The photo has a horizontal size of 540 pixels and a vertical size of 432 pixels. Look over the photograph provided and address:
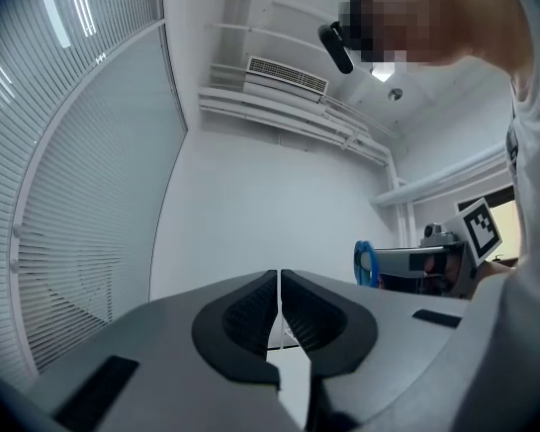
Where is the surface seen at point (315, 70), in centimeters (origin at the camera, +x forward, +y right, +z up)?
(140.8, 60.3, 195.3)

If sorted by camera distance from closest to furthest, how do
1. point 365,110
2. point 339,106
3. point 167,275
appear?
point 167,275 → point 339,106 → point 365,110

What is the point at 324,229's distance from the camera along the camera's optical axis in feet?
5.92

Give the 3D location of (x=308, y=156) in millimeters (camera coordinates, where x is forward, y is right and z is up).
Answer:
(2011, 552, 861)

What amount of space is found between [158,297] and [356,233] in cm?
243.2

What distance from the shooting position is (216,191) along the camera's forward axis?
5.153ft

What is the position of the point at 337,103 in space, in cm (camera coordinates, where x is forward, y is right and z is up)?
(155.8, 90.8, 151.2)

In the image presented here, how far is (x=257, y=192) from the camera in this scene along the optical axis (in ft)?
5.56

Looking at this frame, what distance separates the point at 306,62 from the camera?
1322 millimetres

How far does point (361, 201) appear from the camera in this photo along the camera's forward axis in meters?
2.08

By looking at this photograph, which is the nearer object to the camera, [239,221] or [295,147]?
[239,221]

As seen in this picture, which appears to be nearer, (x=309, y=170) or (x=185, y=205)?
(x=185, y=205)

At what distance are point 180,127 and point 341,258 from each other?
2.35m

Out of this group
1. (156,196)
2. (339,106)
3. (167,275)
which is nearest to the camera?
(156,196)

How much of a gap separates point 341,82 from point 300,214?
6.550 feet

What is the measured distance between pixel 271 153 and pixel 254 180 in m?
0.47

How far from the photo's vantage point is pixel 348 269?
175.9 centimetres

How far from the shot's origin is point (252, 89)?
1.27 metres

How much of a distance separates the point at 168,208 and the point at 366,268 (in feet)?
5.22

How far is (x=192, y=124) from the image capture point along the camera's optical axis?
1.38 metres

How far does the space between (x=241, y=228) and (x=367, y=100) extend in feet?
8.40

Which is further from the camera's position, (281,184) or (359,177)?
(359,177)

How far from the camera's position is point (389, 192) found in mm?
1768
